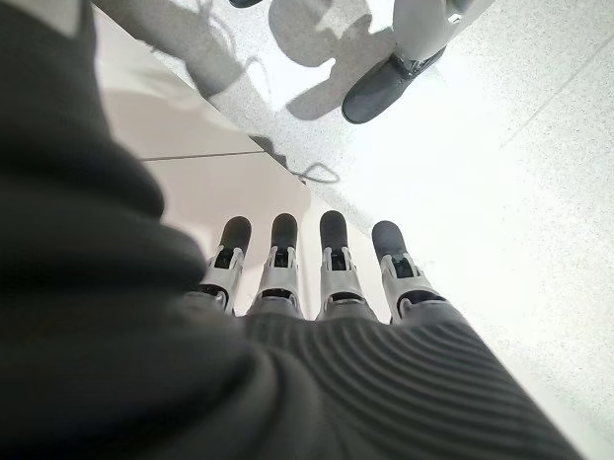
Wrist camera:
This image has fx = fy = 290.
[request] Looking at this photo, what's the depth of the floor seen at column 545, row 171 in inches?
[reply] 18.2 inches
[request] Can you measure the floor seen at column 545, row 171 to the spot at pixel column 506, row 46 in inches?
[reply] 7.4 inches
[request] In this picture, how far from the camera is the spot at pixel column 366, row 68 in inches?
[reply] 18.3 inches
